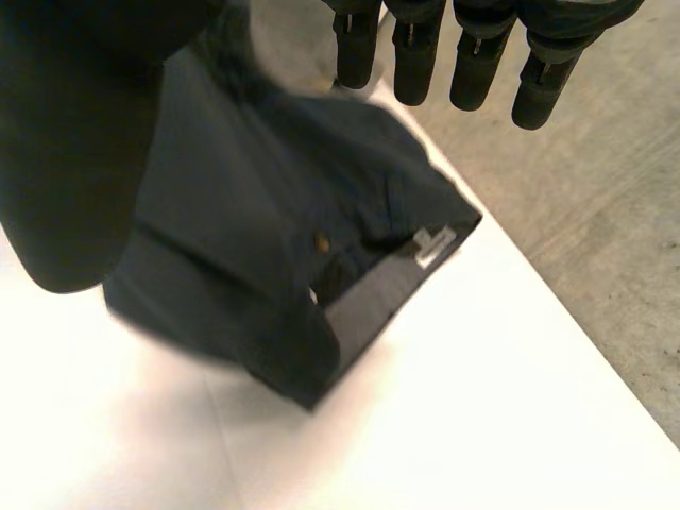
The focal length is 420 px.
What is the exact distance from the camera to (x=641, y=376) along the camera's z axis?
1.768 feet

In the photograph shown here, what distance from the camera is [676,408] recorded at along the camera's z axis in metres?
0.511

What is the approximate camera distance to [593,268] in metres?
0.583

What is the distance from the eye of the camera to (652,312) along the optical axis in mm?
528

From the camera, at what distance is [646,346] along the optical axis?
1.750ft

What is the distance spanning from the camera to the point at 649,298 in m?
0.531

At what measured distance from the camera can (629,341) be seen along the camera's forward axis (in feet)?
1.798

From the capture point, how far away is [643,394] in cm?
53.6
